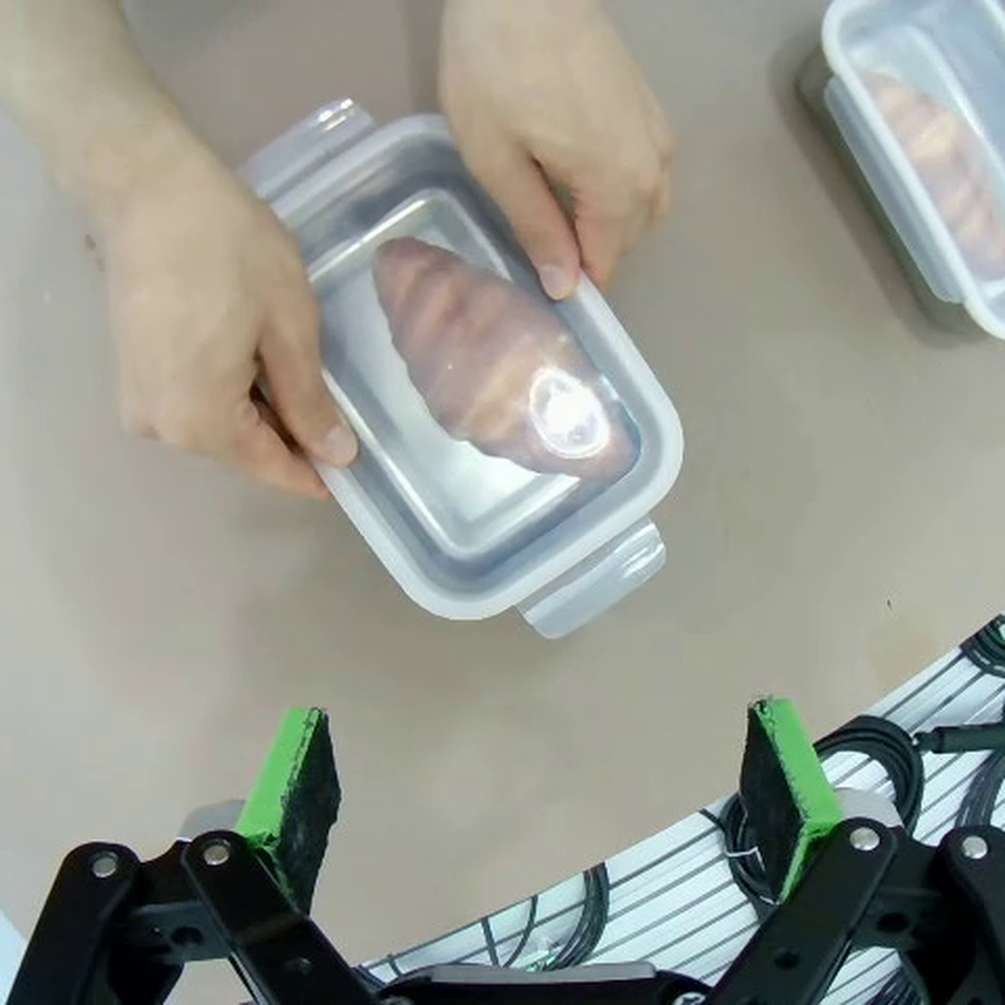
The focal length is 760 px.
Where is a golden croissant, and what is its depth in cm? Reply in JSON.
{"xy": [484, 367], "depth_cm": 31.1}
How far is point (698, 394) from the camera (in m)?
0.363
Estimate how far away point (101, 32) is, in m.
0.203
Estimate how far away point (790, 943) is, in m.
0.074
